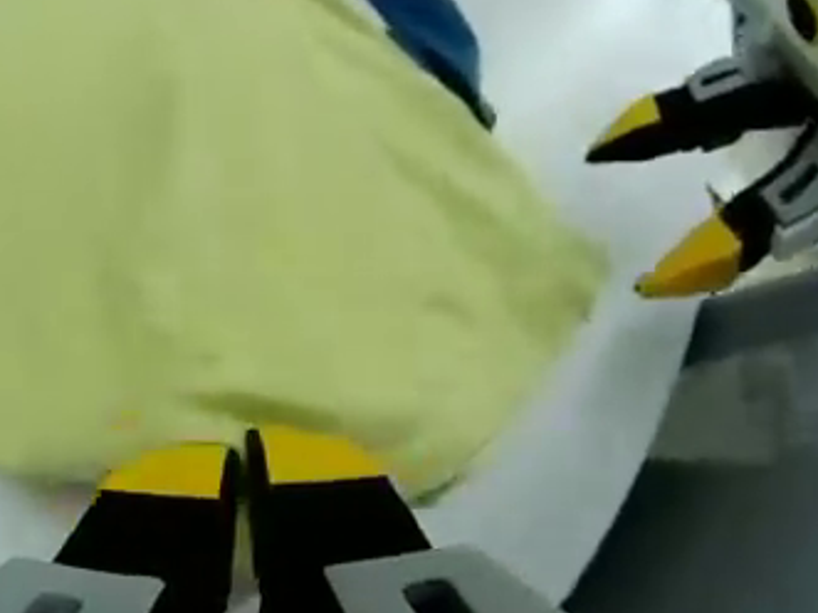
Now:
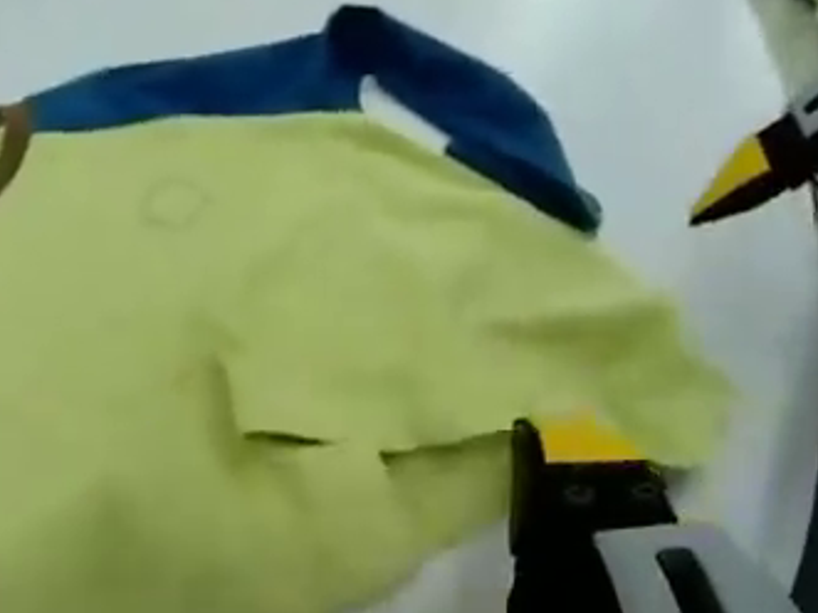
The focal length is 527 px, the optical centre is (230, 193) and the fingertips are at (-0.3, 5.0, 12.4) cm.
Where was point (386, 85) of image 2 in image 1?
out of view
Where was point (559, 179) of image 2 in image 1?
[469, 79]
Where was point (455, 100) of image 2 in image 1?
[405, 0]
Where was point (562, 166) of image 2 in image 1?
[475, 74]
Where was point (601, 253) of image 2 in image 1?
[494, 144]
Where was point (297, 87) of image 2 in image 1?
out of view
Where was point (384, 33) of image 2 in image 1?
out of view
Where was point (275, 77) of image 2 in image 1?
out of view
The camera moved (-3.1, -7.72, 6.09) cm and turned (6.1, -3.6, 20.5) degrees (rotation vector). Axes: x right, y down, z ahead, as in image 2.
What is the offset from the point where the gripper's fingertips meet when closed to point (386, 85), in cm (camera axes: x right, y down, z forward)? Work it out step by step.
Match in image 1: out of view, so can't triangulate
Depth ≈ 29.9 cm
Right of the camera ≈ 9.3 cm
Down from the camera ≈ -6.4 cm
Offset = (right, down, depth) - fingertips = (9.3, -6.4, 29.9) - (-0.3, 5.0, 12.4) = (9.6, -11.4, 17.5) cm
Is that point where the fingertips would close? no
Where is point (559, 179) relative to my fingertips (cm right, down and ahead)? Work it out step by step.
Match in image 1: (469, 79)
Lens distortion: too large to triangulate
Depth ≈ 22.3 cm
Right of the camera ≈ 16.2 cm
Down from the camera ≈ -0.7 cm
Offset = (right, down, depth) - fingertips = (16.2, -0.7, 22.3) - (-0.3, 5.0, 12.4) = (16.5, -5.7, 9.9) cm
Is that point where the fingertips would close? no
